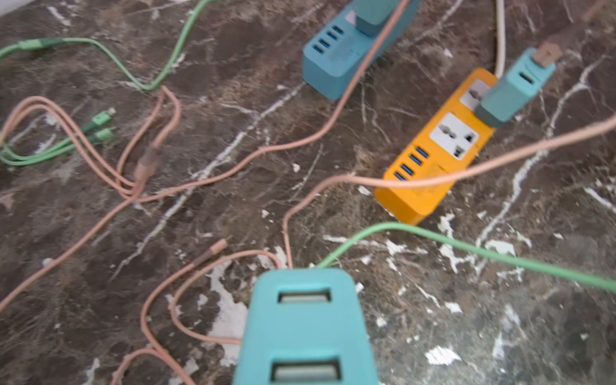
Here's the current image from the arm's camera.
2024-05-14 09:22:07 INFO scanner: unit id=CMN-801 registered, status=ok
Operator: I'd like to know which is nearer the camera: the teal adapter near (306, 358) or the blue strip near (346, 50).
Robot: the teal adapter
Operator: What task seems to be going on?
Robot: Charging cables and adapters seem to be being handled or plugged in.
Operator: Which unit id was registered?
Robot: CMN-801
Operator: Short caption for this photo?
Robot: Colourful cables and chargers on dark marble
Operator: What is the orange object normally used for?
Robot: It is a power strip for powering or charging several devices at once.
